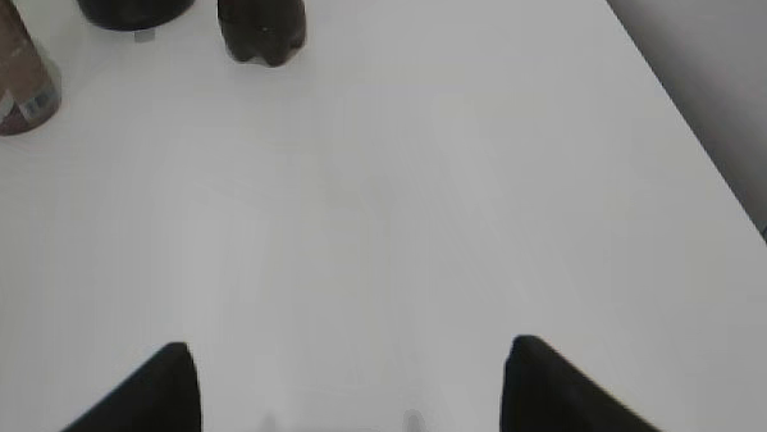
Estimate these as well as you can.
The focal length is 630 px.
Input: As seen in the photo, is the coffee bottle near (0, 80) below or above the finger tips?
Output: above
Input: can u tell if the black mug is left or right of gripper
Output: left
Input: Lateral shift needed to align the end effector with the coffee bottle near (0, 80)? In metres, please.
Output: left by 0.192
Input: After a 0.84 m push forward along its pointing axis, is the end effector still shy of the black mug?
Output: no
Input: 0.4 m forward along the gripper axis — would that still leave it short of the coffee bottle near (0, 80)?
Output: no
